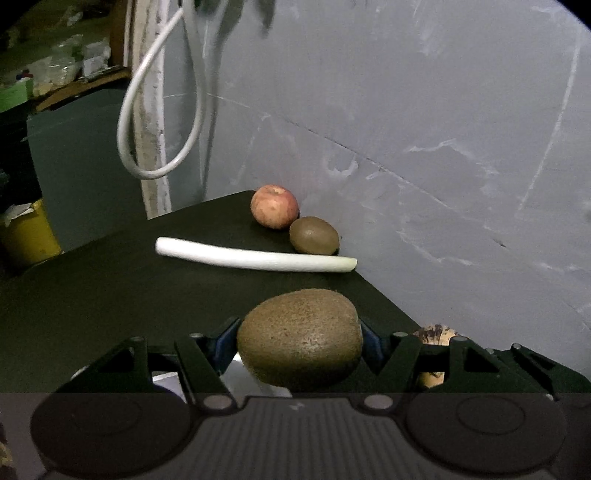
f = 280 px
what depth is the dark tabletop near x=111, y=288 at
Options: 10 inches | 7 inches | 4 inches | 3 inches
10 inches
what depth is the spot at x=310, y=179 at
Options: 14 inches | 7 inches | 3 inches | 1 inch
14 inches
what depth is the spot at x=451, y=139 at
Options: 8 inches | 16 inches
8 inches
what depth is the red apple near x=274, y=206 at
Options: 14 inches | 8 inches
14 inches
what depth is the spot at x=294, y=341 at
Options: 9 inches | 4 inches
4 inches
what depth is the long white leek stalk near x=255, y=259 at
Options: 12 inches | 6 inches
12 inches
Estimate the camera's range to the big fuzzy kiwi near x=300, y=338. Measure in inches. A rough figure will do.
4 inches
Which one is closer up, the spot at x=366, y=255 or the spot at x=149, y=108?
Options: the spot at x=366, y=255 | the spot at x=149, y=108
the spot at x=366, y=255
